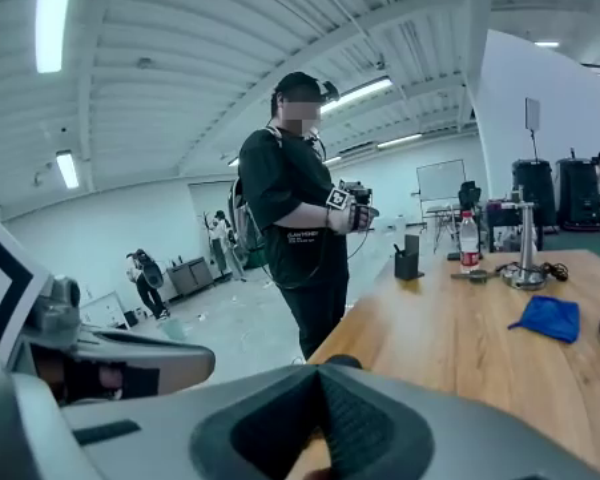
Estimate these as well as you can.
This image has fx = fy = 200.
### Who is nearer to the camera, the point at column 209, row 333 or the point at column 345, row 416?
the point at column 345, row 416

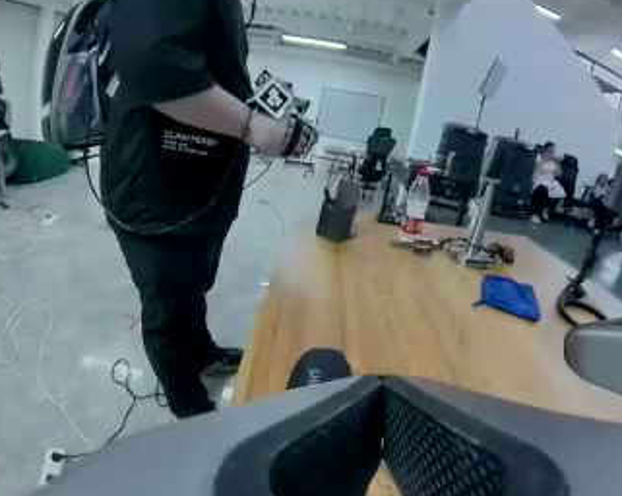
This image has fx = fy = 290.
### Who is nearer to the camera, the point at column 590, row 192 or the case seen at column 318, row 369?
the case seen at column 318, row 369

